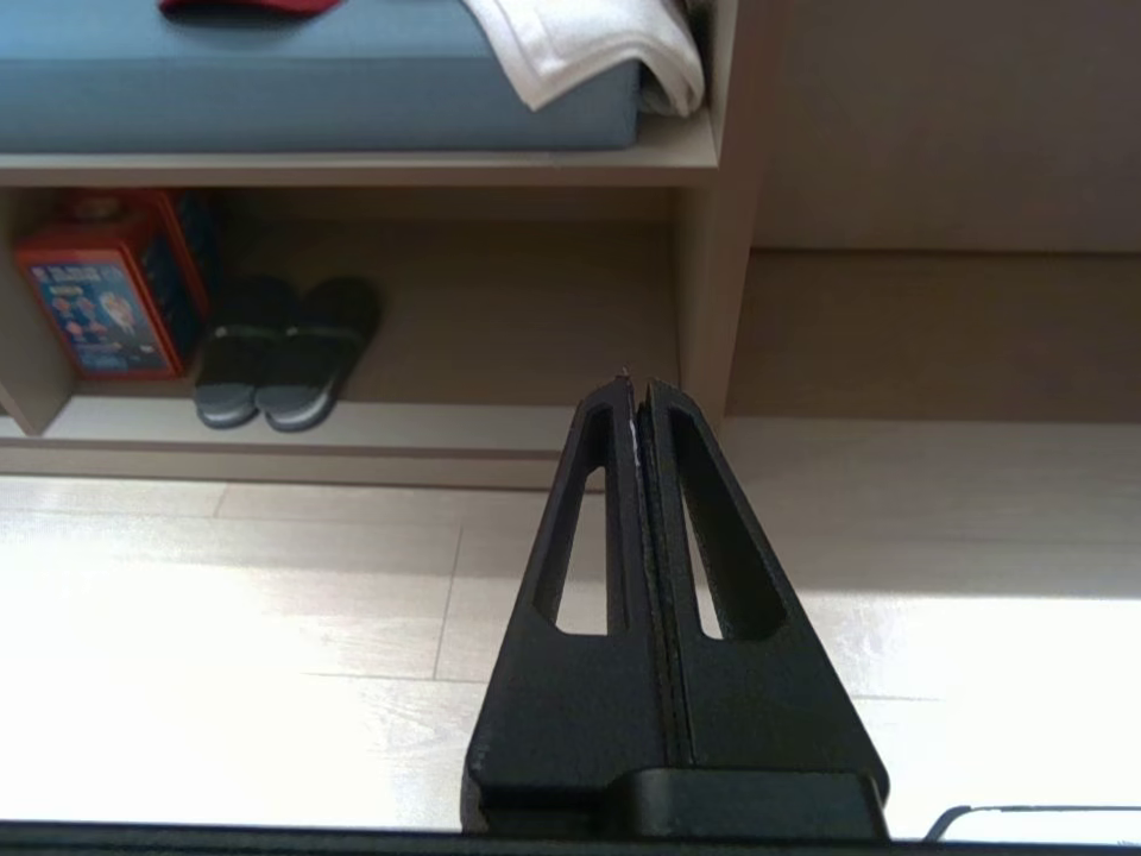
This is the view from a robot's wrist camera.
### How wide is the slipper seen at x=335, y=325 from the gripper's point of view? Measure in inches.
3.9 inches

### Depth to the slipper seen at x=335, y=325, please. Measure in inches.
40.3 inches

